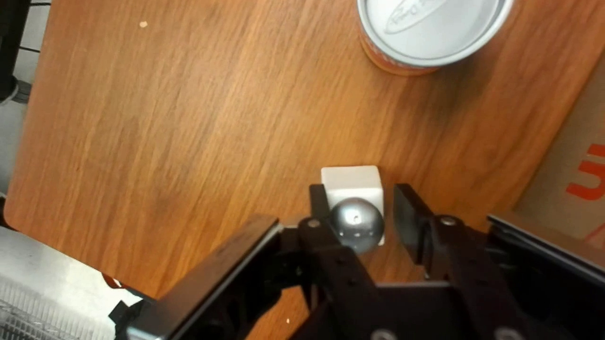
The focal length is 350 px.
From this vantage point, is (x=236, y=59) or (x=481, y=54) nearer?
(x=481, y=54)

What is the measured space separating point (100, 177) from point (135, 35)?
104 mm

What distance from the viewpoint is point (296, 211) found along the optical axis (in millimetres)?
236

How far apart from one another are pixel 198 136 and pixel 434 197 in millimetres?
161

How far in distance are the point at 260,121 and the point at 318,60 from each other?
0.054 metres

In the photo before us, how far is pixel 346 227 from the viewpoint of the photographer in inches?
6.87

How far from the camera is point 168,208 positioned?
0.249m

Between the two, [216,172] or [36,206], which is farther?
[36,206]

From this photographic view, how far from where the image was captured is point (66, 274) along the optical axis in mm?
1145

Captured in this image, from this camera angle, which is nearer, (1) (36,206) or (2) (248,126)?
(2) (248,126)

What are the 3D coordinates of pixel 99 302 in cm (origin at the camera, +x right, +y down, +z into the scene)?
(-66.6, 43.2, 113.7)

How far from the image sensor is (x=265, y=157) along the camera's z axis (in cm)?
23.2

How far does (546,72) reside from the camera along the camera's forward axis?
202 millimetres

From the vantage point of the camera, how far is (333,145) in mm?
225

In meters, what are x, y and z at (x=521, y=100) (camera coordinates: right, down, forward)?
(0.130, -0.042, 0.206)

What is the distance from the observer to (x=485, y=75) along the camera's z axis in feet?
0.676

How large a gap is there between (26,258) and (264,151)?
1338mm

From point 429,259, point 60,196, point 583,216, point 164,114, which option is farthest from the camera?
point 60,196

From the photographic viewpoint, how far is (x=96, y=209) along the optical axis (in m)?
0.258

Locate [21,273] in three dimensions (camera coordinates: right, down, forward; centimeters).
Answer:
(-96.0, 35.0, 118.3)

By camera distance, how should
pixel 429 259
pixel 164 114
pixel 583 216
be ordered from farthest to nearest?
pixel 164 114
pixel 583 216
pixel 429 259

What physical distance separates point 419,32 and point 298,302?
0.619 feet

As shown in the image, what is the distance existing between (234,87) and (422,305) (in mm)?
182
